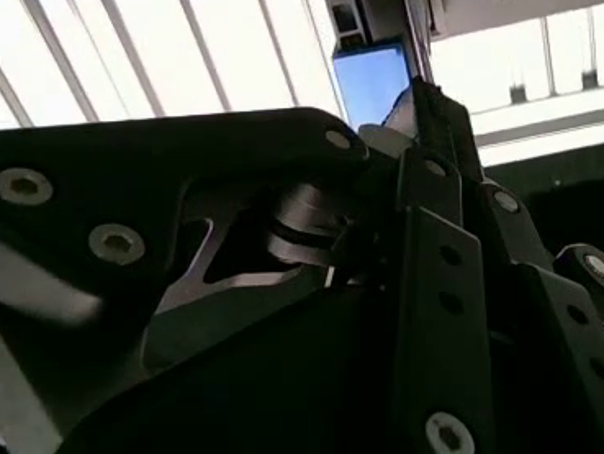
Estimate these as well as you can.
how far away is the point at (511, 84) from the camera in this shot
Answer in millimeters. 343
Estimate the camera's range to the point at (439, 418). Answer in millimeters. 68
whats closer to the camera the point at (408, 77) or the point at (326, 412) point at (326, 412)
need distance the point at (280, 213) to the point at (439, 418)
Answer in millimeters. 52
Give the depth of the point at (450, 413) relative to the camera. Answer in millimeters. 69
